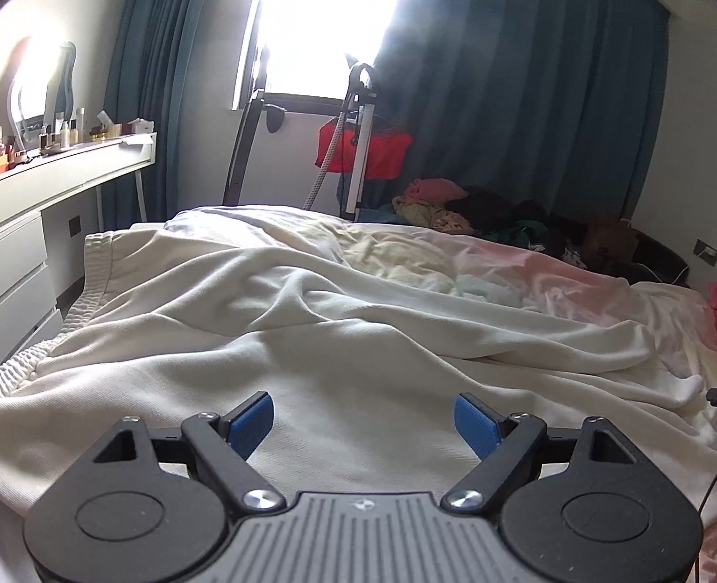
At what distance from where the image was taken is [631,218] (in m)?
1.713

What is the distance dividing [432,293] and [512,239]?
1042 millimetres

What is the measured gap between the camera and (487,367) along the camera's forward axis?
37.6cm

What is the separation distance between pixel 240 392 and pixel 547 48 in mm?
2107

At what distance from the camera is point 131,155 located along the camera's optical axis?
1.269 meters

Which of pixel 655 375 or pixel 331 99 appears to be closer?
pixel 655 375

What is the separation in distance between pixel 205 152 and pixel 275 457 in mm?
1980

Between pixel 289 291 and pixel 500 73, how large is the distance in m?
1.794

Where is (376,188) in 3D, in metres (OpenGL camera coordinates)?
(0.085, 0.502, -1.644)

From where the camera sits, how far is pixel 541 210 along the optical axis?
4.988 ft

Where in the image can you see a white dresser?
[44,212]

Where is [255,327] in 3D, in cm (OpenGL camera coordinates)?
(-10.6, -3.6, -34.7)

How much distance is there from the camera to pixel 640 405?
1.177 ft

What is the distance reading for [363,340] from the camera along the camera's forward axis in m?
0.334

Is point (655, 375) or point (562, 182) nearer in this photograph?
point (655, 375)

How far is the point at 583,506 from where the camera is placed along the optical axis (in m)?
0.047

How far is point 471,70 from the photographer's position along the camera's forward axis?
4.876 ft

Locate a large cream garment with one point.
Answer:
(314,343)

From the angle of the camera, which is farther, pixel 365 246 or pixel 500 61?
pixel 500 61
